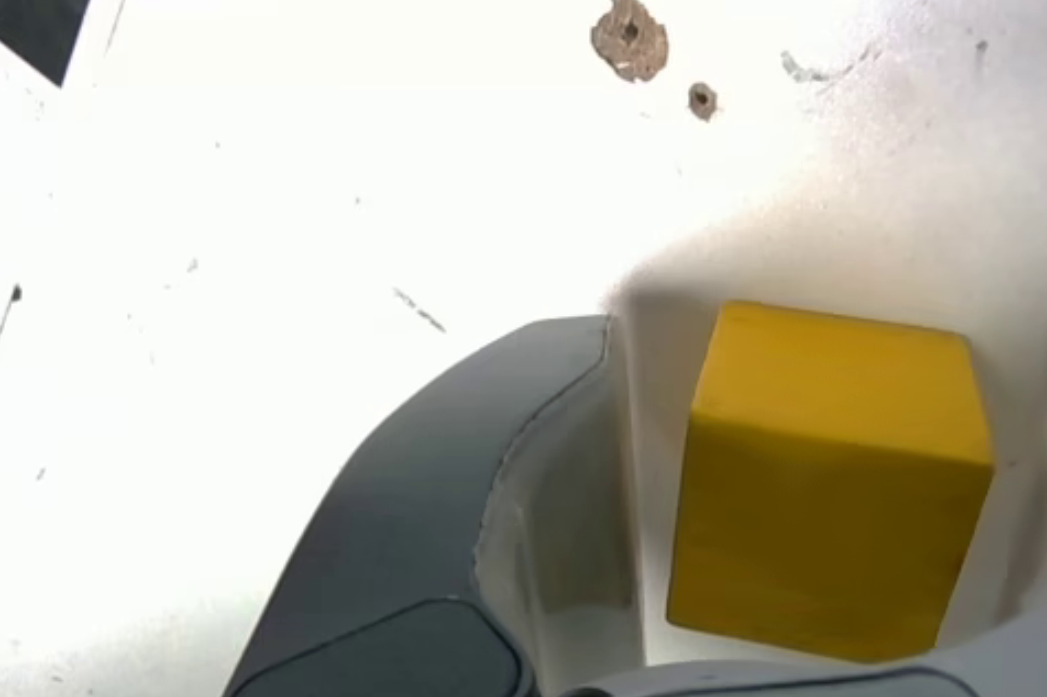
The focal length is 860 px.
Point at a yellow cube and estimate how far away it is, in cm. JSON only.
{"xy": [830, 480], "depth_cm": 11.6}
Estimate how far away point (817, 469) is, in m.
0.115
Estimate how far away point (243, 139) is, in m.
0.155
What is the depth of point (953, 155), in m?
0.129
